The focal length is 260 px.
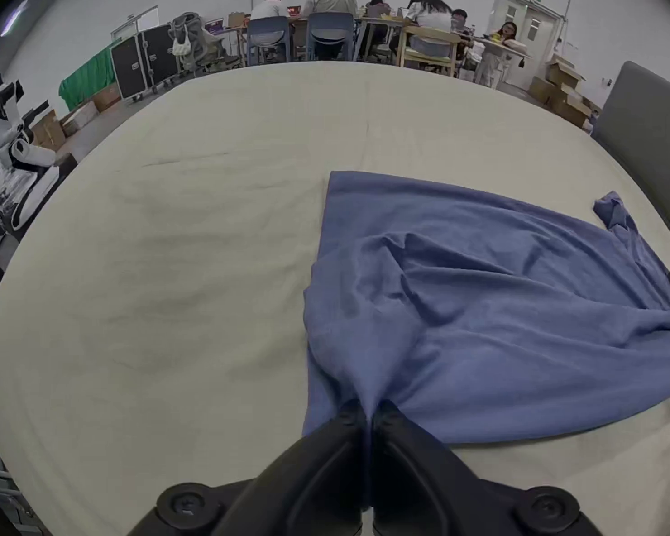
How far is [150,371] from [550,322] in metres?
0.36

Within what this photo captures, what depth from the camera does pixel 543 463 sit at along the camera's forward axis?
109 mm

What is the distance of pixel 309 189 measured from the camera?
30.9 cm

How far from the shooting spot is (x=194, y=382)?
0.584 feet

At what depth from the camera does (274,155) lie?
0.36 m

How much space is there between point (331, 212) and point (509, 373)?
230 millimetres

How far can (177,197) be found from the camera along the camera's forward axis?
0.32 metres

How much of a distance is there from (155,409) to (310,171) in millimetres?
320

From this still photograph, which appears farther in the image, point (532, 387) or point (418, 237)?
point (418, 237)

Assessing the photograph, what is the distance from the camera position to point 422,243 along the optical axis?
0.721 feet

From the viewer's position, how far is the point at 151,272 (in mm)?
244

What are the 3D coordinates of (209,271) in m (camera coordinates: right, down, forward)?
(-0.126, 0.001, 0.241)

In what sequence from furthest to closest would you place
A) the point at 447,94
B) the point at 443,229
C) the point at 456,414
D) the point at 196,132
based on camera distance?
the point at 447,94, the point at 196,132, the point at 443,229, the point at 456,414

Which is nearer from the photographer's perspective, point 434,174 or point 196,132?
point 434,174

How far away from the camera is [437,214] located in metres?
0.25

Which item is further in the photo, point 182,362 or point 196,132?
point 196,132

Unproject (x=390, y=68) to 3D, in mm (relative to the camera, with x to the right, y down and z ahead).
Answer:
(193, -824, 837)

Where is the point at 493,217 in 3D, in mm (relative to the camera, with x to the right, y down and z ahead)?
(176, -61, 251)

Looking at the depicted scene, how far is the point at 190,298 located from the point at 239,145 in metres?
0.29

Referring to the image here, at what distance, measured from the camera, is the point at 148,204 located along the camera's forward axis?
1.042ft

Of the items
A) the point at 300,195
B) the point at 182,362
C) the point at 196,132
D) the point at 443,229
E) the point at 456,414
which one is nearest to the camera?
the point at 456,414

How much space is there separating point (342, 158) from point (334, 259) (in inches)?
7.71

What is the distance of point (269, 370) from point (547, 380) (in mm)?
221
